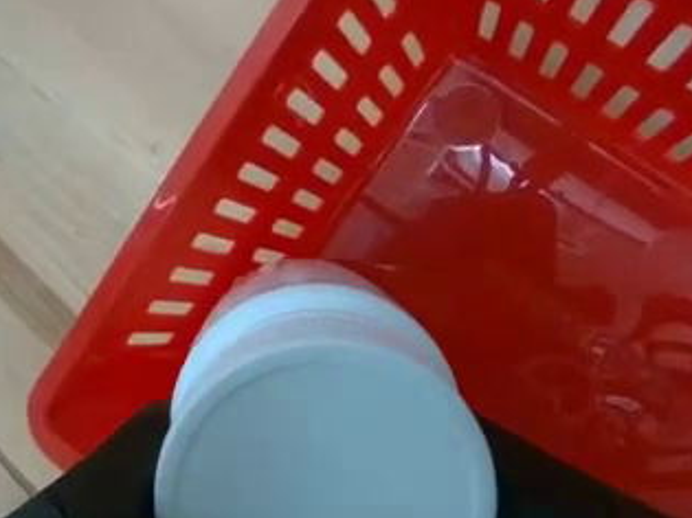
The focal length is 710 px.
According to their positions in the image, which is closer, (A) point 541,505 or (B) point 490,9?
(A) point 541,505

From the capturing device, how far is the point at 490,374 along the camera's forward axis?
0.153 m

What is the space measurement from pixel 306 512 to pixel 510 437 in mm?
31

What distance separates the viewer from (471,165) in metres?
0.151

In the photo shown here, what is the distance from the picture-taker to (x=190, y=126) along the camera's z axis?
16.3 cm

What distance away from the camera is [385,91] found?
14.0 centimetres

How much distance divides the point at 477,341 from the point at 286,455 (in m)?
0.086

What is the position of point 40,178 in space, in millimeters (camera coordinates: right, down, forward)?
(-75, -20, 169)

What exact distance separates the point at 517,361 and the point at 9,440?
0.417ft

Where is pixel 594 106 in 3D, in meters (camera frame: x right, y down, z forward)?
(0.045, -0.028, 0.142)

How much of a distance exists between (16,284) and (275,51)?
0.342ft

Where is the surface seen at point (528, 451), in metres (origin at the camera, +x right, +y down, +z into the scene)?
(0.022, 0.023, 0.089)

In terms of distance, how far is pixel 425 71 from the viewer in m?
0.146

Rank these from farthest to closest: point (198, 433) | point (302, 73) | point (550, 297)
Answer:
point (550, 297) → point (302, 73) → point (198, 433)

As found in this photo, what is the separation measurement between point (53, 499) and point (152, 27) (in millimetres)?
124

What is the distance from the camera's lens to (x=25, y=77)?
16.8cm

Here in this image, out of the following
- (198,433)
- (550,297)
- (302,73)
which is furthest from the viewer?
(550,297)

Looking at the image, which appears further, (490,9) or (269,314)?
(490,9)

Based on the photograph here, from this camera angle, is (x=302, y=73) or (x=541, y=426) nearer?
(x=302, y=73)

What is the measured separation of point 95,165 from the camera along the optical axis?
166 mm

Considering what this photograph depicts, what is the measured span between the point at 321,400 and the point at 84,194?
0.379 ft

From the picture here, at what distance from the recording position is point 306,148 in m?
0.130

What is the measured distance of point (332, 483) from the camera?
74 mm
